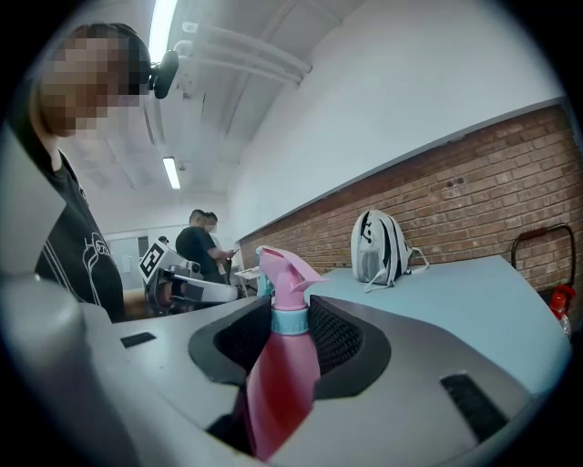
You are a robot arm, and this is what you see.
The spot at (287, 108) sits 135 cm from the camera.
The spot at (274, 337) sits 9 cm from the camera.
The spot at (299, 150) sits 130 cm from the camera.
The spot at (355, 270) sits 76 cm from the camera.
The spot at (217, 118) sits 164 cm from the camera.
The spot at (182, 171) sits 258 cm from the camera.
